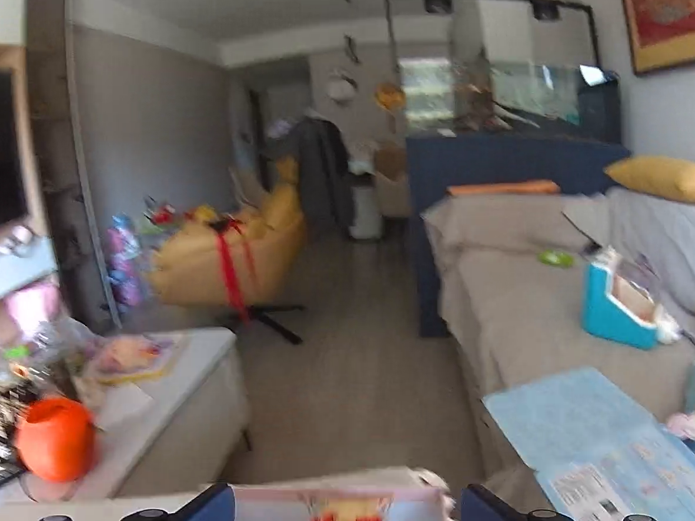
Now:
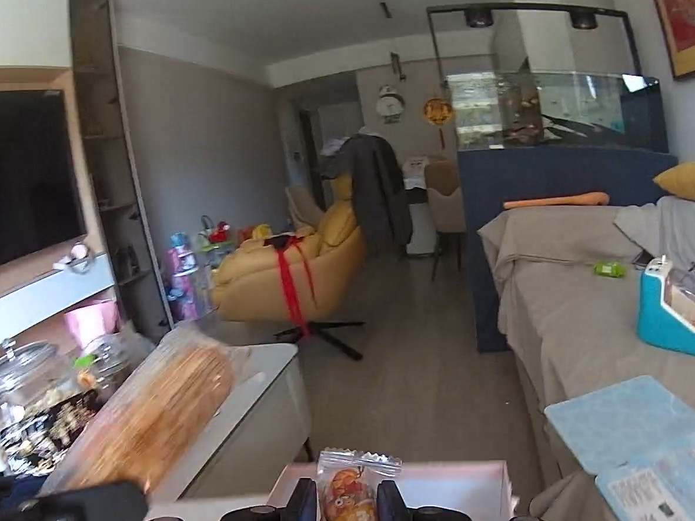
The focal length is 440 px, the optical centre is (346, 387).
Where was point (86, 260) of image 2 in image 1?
[29, 243]
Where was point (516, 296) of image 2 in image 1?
[459, 283]
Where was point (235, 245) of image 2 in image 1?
[178, 226]
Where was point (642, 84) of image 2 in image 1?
[600, 78]
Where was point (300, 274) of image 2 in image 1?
[241, 258]
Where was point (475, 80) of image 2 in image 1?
[429, 66]
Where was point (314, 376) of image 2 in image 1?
[252, 362]
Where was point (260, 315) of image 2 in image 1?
[200, 299]
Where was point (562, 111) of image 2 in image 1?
[516, 100]
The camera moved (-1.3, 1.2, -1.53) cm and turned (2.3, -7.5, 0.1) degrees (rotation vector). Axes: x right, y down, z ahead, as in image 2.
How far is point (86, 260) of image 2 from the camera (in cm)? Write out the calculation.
Same point in image 1: (29, 243)
Lens distortion: too large to triangulate
Depth by eye: about 204.7 cm
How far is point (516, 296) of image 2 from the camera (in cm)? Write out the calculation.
Same point in image 1: (459, 283)
Lens distortion: too large to triangulate
Depth by eye: about 134.7 cm
